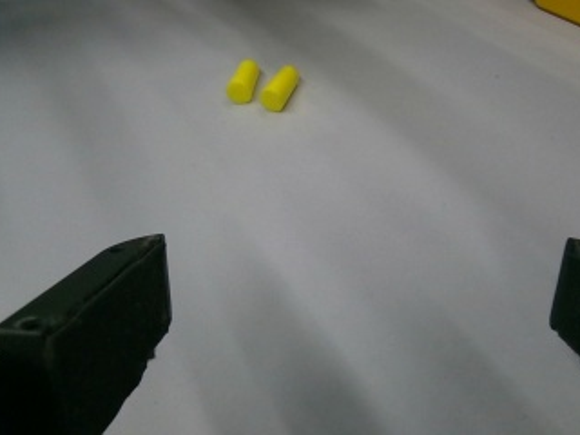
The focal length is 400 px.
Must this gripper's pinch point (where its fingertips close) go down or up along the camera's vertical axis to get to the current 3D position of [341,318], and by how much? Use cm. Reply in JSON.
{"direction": "down", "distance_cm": 2.7}

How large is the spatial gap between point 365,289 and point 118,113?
0.16 m

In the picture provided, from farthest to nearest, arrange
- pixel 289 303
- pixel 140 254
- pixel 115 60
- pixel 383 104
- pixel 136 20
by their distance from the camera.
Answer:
pixel 136 20 → pixel 115 60 → pixel 383 104 → pixel 289 303 → pixel 140 254

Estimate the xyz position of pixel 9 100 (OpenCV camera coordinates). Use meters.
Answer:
(-0.161, -0.068, 0.240)

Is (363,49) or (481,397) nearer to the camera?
(481,397)

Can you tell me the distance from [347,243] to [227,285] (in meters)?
0.05

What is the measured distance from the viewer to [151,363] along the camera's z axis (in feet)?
0.44

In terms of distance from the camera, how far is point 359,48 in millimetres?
207

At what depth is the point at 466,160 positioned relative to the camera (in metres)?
0.15

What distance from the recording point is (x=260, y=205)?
0.16 metres

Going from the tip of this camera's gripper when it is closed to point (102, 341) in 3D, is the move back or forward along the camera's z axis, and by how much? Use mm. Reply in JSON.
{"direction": "back", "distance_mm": 49}

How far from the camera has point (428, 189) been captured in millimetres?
151

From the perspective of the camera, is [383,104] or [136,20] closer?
[383,104]

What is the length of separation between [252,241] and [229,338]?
3.7cm

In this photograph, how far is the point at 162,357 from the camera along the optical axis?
0.14m

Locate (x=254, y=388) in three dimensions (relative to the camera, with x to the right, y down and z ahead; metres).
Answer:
(-0.011, 0.053, 0.123)

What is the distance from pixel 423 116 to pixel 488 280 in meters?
0.08

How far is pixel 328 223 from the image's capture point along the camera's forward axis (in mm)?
151

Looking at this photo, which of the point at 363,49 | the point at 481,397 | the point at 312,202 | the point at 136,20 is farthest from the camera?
the point at 136,20

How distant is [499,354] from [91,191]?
0.581 ft

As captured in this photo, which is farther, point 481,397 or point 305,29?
point 305,29

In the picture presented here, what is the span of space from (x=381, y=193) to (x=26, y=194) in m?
0.16

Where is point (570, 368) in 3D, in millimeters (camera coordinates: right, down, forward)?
(81, 44, 107)

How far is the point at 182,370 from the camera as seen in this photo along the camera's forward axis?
13.1cm

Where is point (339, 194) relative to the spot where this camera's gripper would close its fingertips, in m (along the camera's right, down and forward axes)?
(0.003, -0.016, 0.046)

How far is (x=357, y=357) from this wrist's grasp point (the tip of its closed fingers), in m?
0.04

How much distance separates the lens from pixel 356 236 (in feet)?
0.48
